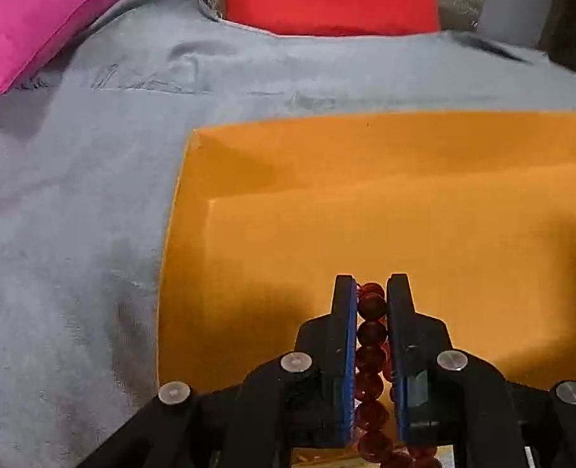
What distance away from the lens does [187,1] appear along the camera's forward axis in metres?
0.474

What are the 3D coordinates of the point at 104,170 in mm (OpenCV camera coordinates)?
(-166, -51, 319)

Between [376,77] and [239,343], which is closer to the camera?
[239,343]

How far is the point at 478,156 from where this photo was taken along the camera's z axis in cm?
27.5

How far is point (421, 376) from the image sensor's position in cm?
7.2

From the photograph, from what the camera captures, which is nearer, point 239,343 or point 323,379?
point 323,379

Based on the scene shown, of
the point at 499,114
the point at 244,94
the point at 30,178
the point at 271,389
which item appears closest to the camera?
the point at 271,389

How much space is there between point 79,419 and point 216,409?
0.539 ft

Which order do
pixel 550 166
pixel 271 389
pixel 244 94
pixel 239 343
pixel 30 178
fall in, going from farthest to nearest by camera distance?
pixel 244 94, pixel 30 178, pixel 550 166, pixel 239 343, pixel 271 389

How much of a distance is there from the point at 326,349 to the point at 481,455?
0.138 feet

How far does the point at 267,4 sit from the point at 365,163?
471 mm

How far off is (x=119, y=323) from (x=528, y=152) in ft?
1.098

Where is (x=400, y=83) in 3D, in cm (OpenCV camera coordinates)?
(12.5, -17.1, 40.7)

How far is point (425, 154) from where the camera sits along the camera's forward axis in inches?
10.62

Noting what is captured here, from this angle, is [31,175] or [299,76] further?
[299,76]

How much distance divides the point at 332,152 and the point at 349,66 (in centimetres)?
23.1

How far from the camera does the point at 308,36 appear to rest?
1.800 ft

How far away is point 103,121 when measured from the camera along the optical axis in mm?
365

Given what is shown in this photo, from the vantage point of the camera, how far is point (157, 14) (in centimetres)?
44.7

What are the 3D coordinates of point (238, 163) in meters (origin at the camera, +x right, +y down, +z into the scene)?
(-0.034, -0.047, 0.262)

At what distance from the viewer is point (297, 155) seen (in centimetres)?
26.2

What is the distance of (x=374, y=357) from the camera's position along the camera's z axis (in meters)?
0.109

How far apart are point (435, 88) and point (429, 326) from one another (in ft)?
1.286
